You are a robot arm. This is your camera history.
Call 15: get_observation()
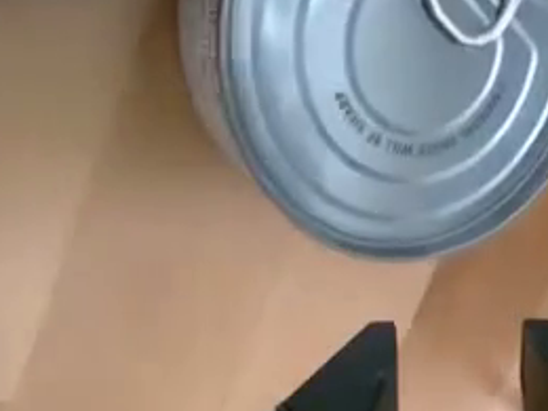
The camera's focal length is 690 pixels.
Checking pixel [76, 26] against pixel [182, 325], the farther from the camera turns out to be pixel [182, 325].
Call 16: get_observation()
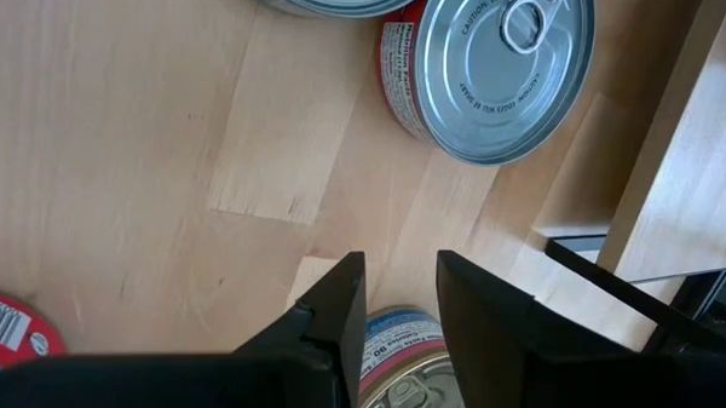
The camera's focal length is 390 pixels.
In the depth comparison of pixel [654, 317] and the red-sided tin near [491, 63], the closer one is the red-sided tin near [491, 63].
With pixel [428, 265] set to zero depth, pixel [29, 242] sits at -81 mm.
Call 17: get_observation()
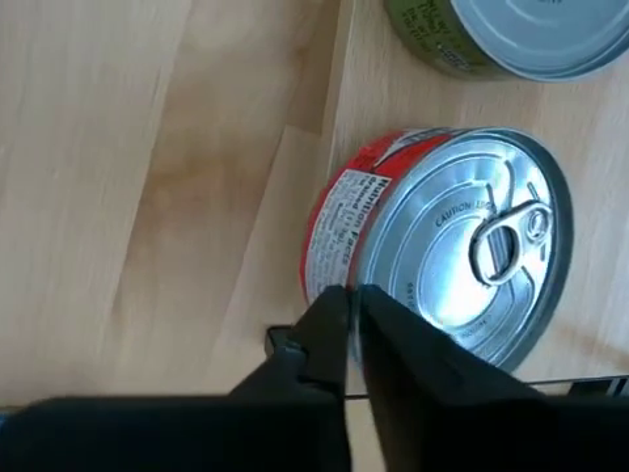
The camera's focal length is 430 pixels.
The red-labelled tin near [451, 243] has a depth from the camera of 120 mm.
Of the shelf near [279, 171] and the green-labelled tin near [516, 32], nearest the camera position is the green-labelled tin.
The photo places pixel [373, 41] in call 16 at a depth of 158 mm.
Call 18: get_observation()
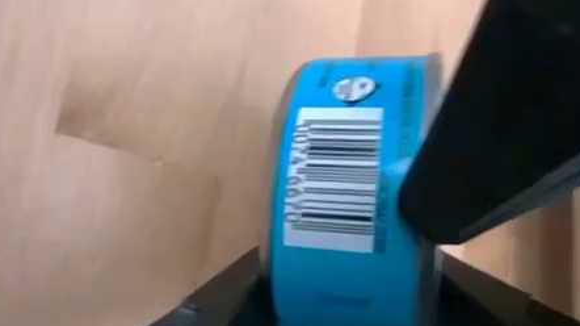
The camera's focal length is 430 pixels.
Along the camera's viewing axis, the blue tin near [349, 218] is 80 mm out.
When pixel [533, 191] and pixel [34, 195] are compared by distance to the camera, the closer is pixel [533, 191].
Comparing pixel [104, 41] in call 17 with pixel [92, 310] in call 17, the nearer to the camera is pixel [104, 41] in call 17.
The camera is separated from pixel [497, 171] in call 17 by 121 mm.
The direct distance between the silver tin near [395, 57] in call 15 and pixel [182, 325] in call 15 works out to 77 mm.
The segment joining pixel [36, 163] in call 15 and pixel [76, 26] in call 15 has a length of 27 mm.
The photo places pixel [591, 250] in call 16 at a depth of 267 mm.
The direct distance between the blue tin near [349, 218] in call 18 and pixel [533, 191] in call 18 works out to 31 mm.
